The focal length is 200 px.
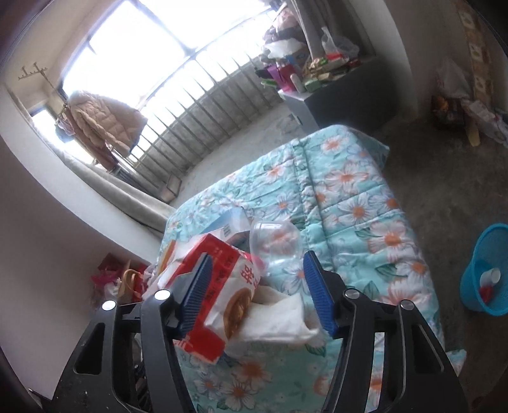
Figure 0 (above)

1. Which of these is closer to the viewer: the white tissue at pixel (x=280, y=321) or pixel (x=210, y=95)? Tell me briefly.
The white tissue at pixel (x=280, y=321) is nearer the lens.
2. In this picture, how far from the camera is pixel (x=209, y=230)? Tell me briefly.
Approximately 37.8 cm.
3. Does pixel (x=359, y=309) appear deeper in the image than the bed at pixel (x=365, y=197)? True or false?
False.
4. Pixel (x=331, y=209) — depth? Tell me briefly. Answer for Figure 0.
Estimated at 29.1 cm.
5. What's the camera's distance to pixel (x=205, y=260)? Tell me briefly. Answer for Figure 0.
Looks like 10.7 cm.
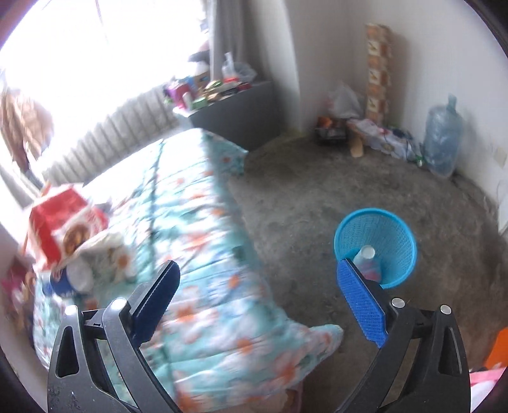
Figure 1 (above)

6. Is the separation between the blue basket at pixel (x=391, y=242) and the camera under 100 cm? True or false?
True.
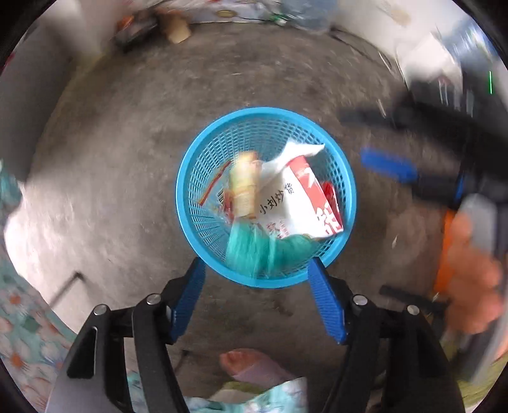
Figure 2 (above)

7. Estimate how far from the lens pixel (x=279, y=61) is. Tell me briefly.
The depth is 45.1 cm.
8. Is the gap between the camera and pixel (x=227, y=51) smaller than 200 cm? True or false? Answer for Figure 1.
True.
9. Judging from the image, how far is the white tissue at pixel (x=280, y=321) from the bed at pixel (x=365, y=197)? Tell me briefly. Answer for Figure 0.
Roughly 21.4 cm in a straight line.
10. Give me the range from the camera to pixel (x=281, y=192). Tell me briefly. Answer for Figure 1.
Looks like 93.5 cm.
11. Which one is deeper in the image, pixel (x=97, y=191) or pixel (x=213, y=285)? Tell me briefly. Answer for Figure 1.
Pixel (x=97, y=191).
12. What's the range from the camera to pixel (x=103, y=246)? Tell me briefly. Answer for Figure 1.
That's 17.9 cm.
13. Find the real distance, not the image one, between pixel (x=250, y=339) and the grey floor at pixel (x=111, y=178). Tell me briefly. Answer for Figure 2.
That's roughly 55.0 cm.
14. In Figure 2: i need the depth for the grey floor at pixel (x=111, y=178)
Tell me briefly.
Depth: 40.9 cm.
